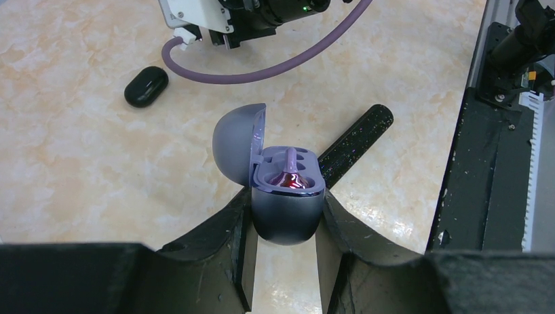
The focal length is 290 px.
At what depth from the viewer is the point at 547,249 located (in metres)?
0.381

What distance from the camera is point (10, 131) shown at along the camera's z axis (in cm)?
37.5

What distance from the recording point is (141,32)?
0.457m

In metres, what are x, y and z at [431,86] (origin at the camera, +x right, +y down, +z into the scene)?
(0.257, -0.117, 0.478)

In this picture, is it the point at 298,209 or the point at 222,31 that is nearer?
the point at 298,209

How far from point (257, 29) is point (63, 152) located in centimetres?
28.9

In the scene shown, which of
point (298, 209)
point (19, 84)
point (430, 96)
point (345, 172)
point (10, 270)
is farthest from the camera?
point (430, 96)

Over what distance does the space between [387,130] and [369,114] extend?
0.054 m

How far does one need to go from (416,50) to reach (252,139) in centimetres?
51.0

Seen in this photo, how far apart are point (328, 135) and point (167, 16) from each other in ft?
0.816

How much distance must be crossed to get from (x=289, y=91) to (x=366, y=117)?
12.1cm

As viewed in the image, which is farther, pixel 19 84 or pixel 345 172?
pixel 19 84

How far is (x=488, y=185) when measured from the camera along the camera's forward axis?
1.349 feet

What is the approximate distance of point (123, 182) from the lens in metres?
0.365

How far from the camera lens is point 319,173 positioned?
4.35 inches

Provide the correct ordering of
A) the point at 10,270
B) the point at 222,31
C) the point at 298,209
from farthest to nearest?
the point at 222,31 → the point at 298,209 → the point at 10,270

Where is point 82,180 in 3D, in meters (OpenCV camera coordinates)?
(-0.237, 0.029, 0.361)

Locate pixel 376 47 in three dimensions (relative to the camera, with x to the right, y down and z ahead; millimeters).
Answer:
(171, -190, 499)

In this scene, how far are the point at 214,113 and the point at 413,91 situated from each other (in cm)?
31.9

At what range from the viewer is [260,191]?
0.100 metres

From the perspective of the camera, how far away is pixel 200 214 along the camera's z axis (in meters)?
0.360

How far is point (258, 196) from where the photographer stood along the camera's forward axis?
0.335 ft

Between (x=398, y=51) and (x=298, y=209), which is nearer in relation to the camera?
(x=298, y=209)
